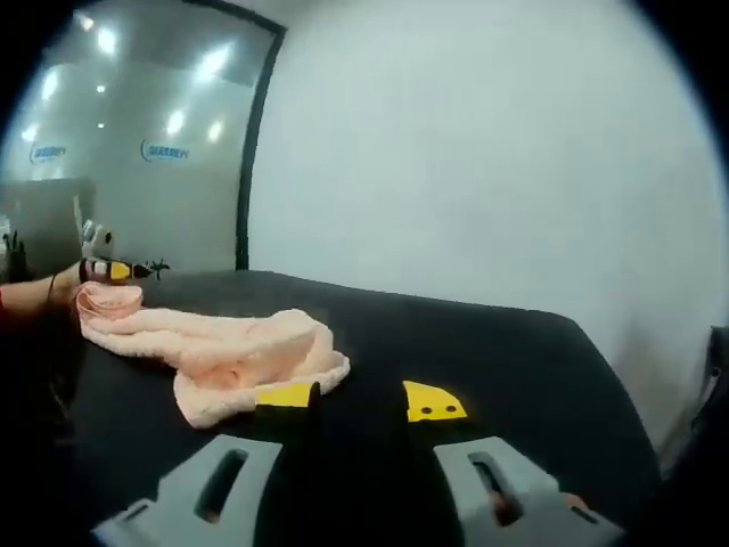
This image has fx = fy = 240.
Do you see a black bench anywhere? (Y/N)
Y
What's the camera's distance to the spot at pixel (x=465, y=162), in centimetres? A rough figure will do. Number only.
51
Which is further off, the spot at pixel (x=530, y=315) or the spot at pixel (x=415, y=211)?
spot at pixel (x=415, y=211)
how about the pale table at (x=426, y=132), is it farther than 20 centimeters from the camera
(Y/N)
can't see any pale table
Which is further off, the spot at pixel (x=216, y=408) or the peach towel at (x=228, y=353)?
peach towel at (x=228, y=353)
